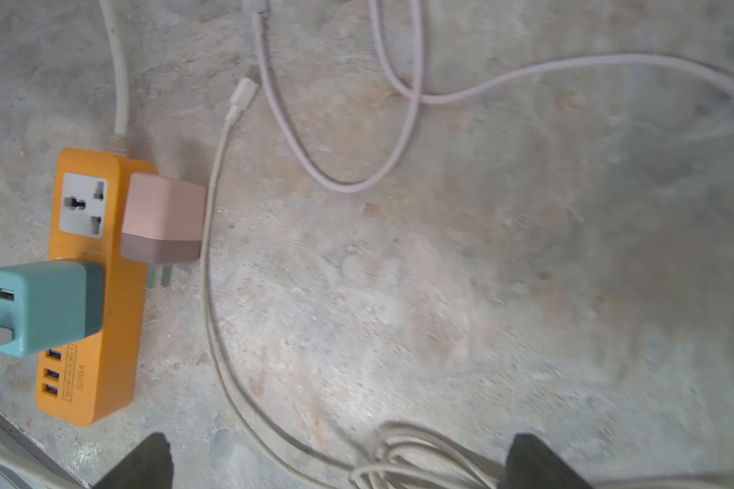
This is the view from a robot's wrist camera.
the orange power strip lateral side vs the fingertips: Left.
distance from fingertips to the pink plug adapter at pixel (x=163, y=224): 167 millimetres.
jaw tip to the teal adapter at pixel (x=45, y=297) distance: 183 millimetres.
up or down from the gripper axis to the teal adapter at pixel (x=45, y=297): Down.
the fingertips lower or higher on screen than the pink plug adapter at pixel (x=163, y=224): Lower.
